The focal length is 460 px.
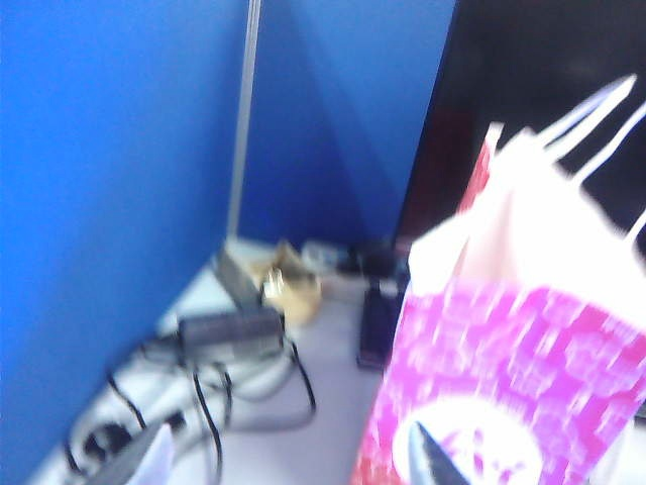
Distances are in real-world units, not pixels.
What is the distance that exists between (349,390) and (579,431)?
10.89 inches

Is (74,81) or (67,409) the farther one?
(67,409)

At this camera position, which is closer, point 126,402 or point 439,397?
point 439,397

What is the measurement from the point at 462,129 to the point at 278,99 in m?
0.301

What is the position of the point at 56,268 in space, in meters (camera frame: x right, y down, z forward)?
(-0.188, 0.017, 0.314)

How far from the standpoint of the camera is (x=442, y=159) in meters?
0.476

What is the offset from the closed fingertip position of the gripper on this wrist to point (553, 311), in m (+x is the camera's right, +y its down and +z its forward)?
(0.111, -0.007, 0.116)

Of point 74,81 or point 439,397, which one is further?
point 74,81

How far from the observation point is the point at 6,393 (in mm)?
289

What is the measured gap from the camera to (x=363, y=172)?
69.5 centimetres

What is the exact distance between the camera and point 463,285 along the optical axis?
21.4 cm

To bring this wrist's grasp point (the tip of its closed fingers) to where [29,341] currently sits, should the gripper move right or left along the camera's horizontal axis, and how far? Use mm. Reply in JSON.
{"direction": "left", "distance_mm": 189}

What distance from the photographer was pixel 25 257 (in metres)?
0.282

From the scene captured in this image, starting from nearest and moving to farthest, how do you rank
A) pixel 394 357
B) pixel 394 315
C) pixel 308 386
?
1. pixel 394 357
2. pixel 308 386
3. pixel 394 315

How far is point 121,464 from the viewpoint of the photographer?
81 mm

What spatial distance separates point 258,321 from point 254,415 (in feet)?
0.337

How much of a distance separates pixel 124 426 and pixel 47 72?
28.0 cm

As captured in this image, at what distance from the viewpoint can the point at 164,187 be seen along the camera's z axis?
460mm

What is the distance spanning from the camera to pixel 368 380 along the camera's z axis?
50.3 cm

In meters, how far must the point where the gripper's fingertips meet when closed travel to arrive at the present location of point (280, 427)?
0.355

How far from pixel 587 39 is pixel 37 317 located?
0.509m

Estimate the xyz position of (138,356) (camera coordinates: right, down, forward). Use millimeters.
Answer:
(-195, 114, 466)

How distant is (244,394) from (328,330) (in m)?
0.149

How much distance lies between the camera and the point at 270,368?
0.491 m

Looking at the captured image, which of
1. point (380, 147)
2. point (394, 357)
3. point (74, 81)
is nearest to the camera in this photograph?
point (394, 357)

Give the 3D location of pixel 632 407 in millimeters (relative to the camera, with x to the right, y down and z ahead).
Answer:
(143, 78, 219)

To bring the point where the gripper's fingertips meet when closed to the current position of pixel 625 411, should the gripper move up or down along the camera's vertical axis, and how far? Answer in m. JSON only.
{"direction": "down", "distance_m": 0.043}
